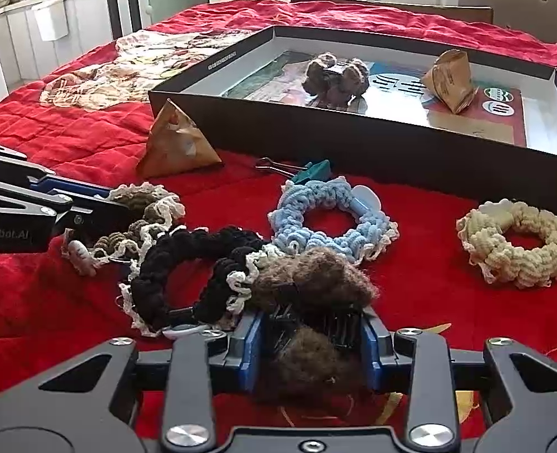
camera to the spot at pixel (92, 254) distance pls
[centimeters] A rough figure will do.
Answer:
Roughly 20 centimeters
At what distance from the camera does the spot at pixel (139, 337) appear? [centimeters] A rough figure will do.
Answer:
Roughly 17 centimeters
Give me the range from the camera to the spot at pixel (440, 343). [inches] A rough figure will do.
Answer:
Roughly 3 inches
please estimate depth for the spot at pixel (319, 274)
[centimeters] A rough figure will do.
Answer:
Roughly 12 centimeters
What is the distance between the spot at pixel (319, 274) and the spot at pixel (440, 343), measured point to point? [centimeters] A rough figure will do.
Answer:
Roughly 5 centimeters
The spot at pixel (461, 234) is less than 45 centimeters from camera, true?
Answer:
Yes
